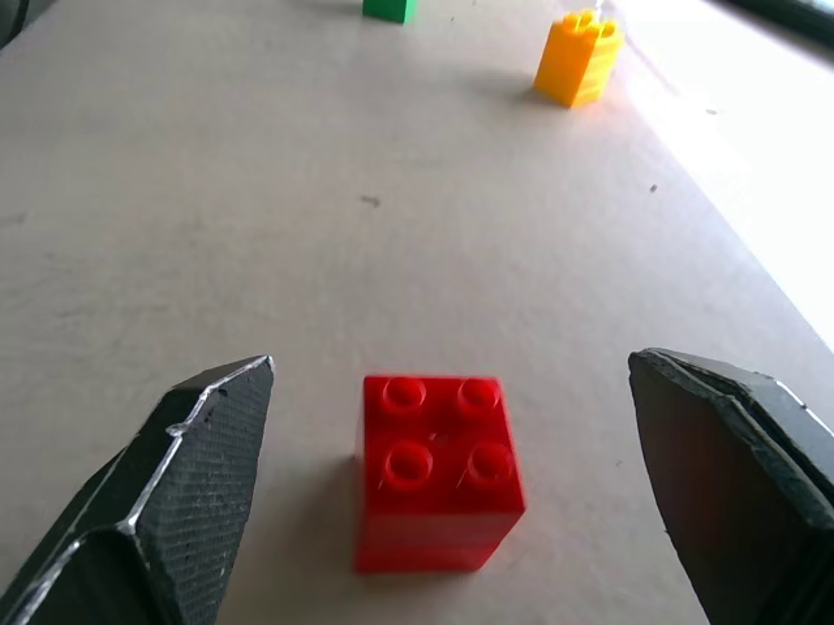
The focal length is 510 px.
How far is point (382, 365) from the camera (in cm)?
15.6
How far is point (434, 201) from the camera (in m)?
0.21
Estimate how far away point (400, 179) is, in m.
0.22
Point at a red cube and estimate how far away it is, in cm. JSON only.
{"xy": [437, 470], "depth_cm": 9.8}
